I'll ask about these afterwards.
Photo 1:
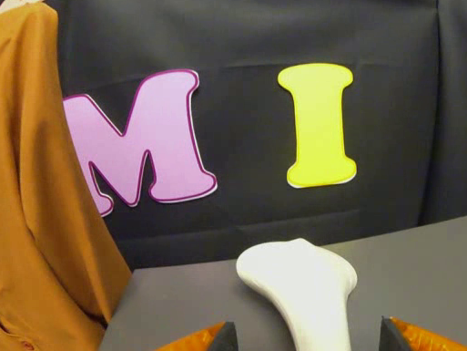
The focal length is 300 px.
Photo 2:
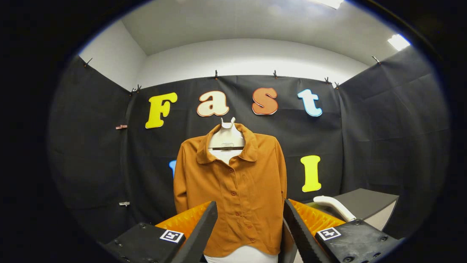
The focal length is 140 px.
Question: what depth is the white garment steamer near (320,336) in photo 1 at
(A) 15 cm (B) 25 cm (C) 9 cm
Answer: A

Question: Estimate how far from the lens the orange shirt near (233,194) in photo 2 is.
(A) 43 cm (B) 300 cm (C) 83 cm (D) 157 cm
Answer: A

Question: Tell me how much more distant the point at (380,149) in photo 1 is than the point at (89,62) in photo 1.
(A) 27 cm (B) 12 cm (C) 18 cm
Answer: B

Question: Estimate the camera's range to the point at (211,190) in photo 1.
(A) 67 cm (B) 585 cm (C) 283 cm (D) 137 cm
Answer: A

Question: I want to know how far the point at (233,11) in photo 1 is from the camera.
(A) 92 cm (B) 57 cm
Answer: B

